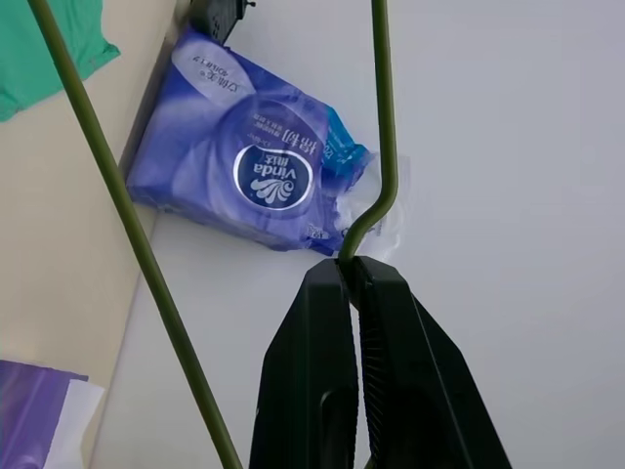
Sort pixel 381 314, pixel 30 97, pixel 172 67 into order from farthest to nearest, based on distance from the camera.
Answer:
pixel 172 67, pixel 30 97, pixel 381 314

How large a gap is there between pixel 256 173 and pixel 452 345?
1.699ft

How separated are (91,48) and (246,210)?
0.27 m

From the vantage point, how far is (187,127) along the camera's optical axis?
1.674 ft

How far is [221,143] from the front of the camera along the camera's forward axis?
0.54 m

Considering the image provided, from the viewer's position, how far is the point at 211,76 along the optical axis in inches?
21.11

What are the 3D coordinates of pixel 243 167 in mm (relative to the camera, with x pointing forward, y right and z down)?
(553, -94, -95)

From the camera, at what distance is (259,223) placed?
0.56 meters

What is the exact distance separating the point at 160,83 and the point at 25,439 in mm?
440

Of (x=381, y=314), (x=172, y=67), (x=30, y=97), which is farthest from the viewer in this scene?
(x=172, y=67)

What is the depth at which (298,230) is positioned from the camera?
1.963 feet

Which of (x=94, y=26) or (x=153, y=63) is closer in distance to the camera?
(x=94, y=26)

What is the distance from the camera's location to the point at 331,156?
676 millimetres

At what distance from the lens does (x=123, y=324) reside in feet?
2.06

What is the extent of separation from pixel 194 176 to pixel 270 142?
0.13 m

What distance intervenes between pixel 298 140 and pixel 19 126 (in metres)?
0.38

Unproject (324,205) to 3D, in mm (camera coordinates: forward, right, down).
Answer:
(674, 27, -50)

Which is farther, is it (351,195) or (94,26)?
(351,195)

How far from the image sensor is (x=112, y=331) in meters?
0.61

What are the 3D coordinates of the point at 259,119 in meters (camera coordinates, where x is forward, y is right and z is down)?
(0.573, -0.074, -0.171)

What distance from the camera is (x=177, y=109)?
0.51m

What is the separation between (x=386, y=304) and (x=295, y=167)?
539mm

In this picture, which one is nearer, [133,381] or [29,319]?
[29,319]
